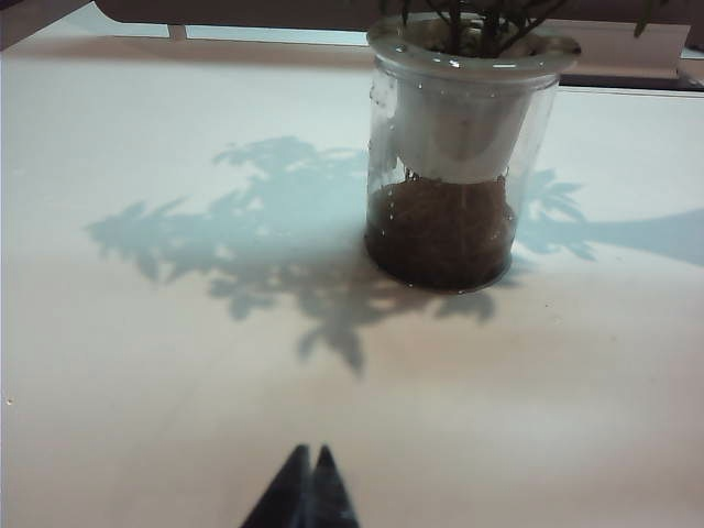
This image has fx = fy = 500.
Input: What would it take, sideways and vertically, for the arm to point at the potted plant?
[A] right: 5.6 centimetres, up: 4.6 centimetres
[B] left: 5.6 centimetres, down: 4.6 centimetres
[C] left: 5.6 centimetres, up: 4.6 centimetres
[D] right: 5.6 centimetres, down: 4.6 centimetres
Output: A
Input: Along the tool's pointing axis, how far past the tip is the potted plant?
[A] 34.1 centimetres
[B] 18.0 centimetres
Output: B
